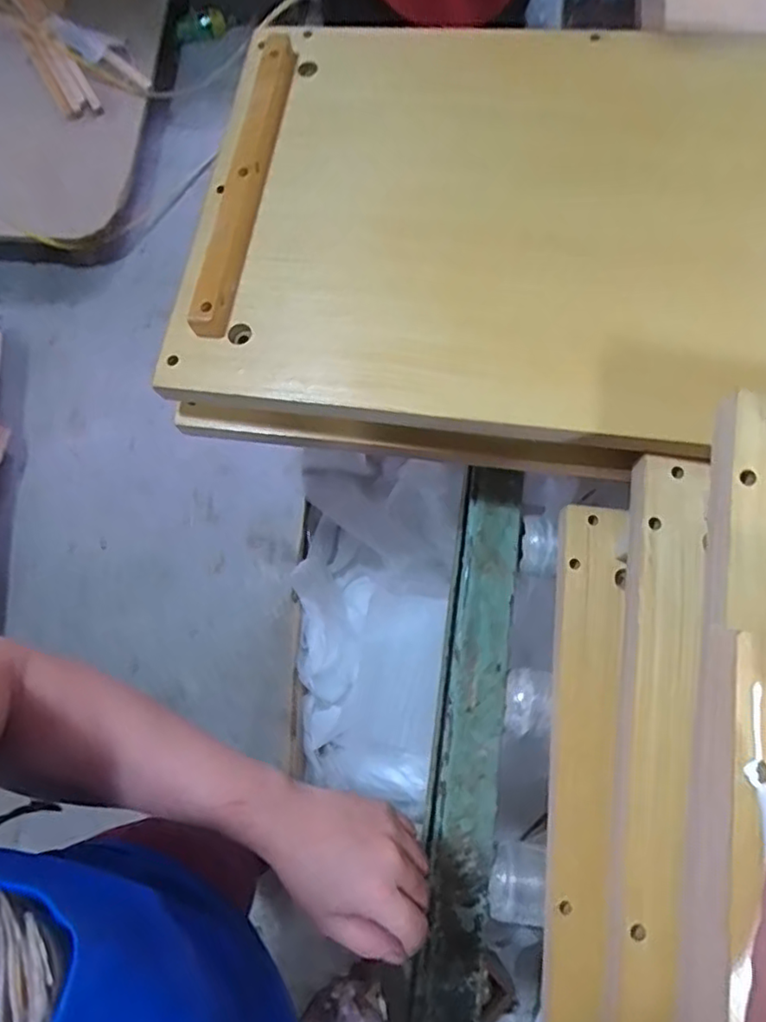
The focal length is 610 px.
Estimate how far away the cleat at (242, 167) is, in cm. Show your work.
Opposite edges: (285, 35), (202, 337)
True size ≈ 28.0 cm
Size in pixels = √((285 - 202)² + (337 - 35)²) = 313 px
Depth = focal length · true size / size in pixels = 610 · 28.0 / 313 = 54.6 cm
